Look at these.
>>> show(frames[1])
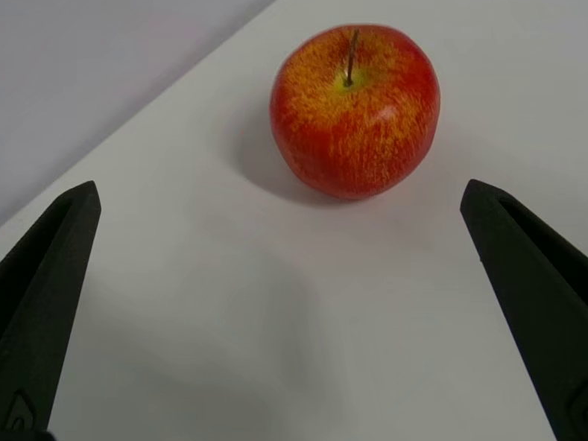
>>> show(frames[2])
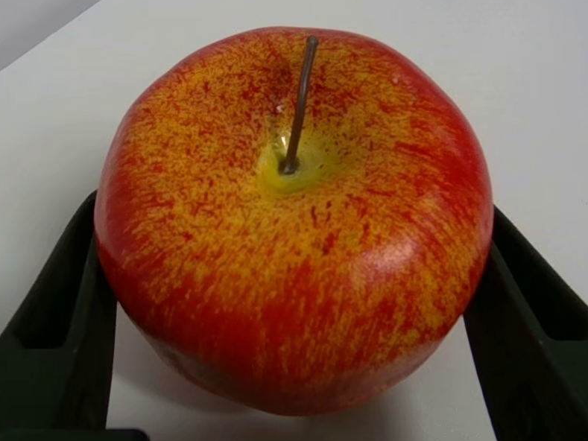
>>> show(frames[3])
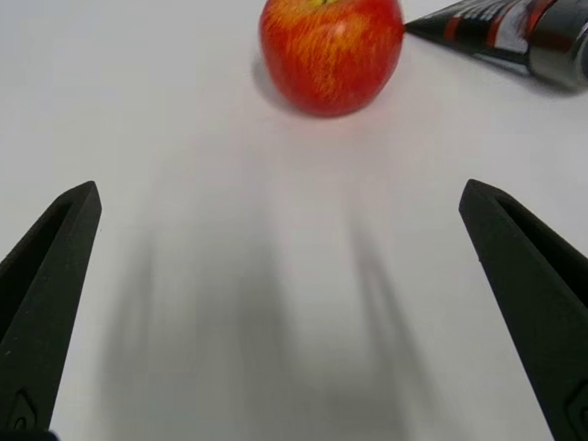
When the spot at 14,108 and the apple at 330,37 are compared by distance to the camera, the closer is the apple at 330,37.
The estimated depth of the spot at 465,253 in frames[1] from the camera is 9 in.
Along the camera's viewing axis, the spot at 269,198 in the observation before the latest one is 3 in out.
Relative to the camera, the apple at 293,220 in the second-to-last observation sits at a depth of 3 in.
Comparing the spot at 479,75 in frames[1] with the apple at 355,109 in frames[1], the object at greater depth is the spot at 479,75 in frames[1].
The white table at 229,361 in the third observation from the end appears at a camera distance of 9 in.
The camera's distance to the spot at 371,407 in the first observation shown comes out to 8 in.
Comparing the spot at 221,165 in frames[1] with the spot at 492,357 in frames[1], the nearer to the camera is the spot at 492,357 in frames[1].
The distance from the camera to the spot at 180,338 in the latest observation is 8 in.
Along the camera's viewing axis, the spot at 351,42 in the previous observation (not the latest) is 4 in out.
